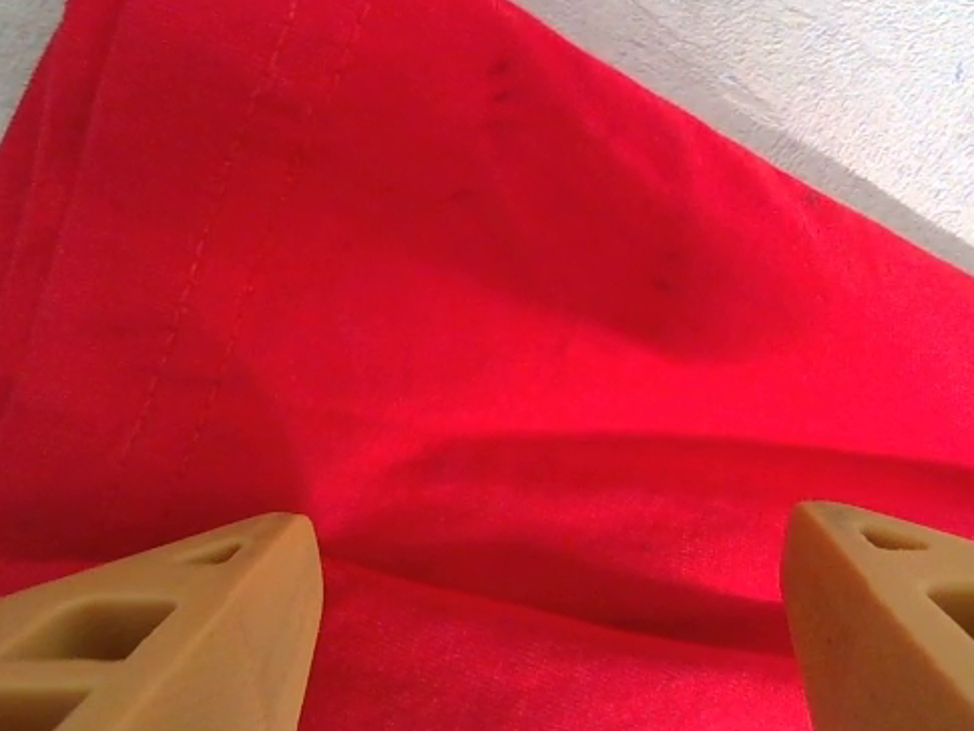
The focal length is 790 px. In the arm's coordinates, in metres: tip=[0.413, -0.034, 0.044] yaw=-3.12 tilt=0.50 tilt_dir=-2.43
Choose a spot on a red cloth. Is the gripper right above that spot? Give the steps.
Red cloth: pixel (326, 241)
Going straight down, the gripper lands at: (494, 481)
Error right in the image ~ -0.022 m
Error up in the image ~ 0.035 m
Image right, in the arm's axes = (cos(yaw), sin(yaw)) = (cos(-3.12), sin(-3.12)) = (-1.000, -0.022)
Image up, in the arm's axes = (-sin(yaw), cos(yaw)) = (0.022, -1.000)
Move = error right * image right + error up * image up = -0.022 * (-1.000, -0.022) + 0.035 * (0.022, -1.000) = (0.023, -0.035) m
Target = tip + move = (0.413, -0.034) + (0.023, -0.035) = (0.436, -0.069) m
Length of the move = sqrt(0.023**2 + (-0.035)**2) = 0.042 m
Lined up (within 0.02 m)? 0.042 >= 0.02, so no
